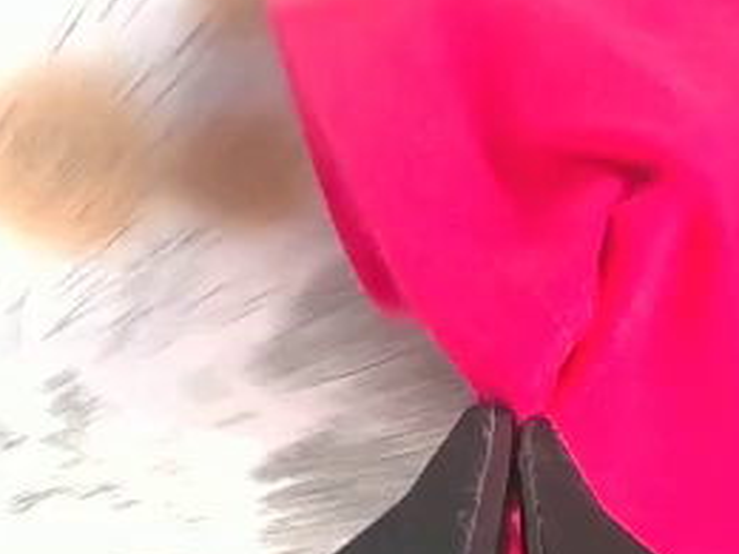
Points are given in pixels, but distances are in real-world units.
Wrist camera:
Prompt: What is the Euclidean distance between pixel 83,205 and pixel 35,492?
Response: 6.8 centimeters

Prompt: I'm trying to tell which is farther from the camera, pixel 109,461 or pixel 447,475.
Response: pixel 109,461

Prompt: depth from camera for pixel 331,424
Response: 29.8 centimeters

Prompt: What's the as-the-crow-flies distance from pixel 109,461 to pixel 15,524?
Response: 2.5 centimeters

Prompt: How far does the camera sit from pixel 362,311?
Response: 29.9 centimeters

